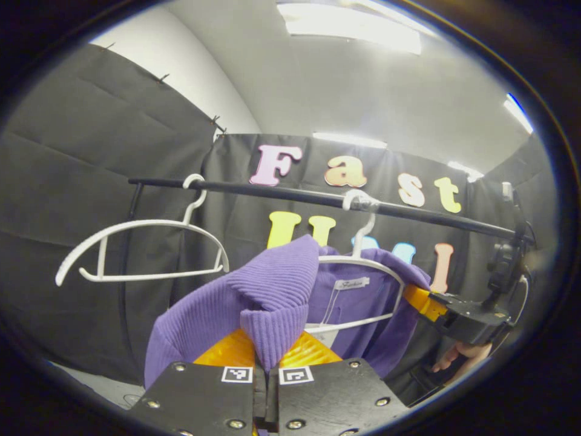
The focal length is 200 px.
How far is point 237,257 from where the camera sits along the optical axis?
3.010ft

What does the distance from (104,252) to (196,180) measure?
0.20 m

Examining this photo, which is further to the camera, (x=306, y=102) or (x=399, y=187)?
(x=306, y=102)

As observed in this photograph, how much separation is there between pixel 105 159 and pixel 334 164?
1.21m

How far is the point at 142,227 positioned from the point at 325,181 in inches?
39.95

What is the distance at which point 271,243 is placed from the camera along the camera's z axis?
0.94 meters

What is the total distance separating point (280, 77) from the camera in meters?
1.64

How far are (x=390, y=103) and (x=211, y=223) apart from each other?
2436mm

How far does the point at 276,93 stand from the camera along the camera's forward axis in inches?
77.01

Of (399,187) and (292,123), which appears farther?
(292,123)

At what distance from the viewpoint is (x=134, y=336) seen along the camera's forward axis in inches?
21.24

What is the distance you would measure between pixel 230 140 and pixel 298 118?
68.72 inches

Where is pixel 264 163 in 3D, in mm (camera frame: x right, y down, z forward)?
(-154, -382, 1133)

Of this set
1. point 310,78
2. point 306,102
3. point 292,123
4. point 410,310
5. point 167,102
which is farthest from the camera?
point 292,123

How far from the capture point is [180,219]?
0.97m

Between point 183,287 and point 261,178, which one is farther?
point 261,178

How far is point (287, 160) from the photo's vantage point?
1129mm

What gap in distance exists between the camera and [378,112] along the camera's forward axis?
1.96 metres

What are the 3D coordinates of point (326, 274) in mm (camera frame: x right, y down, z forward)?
(44, 75, 216)

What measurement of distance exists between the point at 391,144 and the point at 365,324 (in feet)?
10.54

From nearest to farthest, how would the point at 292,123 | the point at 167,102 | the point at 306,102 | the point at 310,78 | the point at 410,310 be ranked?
1. the point at 410,310
2. the point at 167,102
3. the point at 310,78
4. the point at 306,102
5. the point at 292,123

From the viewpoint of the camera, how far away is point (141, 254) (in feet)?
2.37

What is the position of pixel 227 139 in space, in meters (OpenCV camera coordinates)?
(-0.434, -0.644, 1.226)
